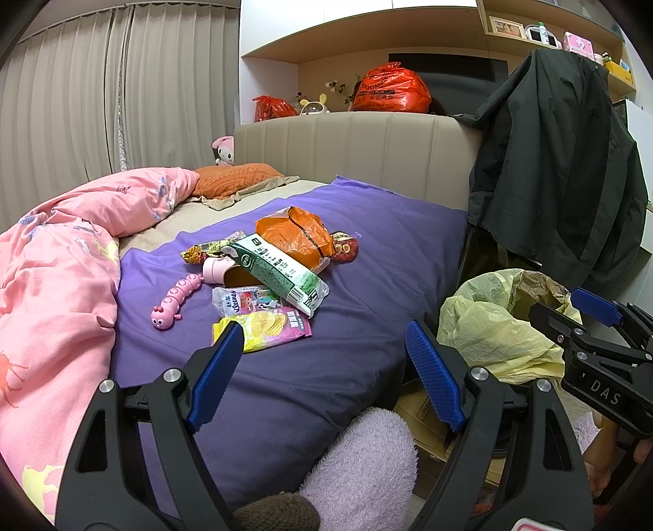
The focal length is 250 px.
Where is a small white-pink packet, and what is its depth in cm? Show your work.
Position in the image: (241, 300)
Edge pixels: (246, 286), (247, 313)
Apparent size = sqrt((247 - 246)^2 + (313 - 286)^2) = 27 px
Actual size: about 3.9 cm
Distance from the camera = focal length * actual size / apparent size = 250 * 3.9 / 27 = 36.1 cm
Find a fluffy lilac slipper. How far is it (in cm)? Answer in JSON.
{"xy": [363, 462], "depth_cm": 20.9}
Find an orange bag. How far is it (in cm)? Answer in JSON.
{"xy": [296, 237], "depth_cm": 42.9}
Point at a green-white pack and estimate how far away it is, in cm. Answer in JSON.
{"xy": [282, 272], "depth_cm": 35.8}
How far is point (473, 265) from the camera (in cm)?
117.2
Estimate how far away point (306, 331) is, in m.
0.32
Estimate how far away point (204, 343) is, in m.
0.30
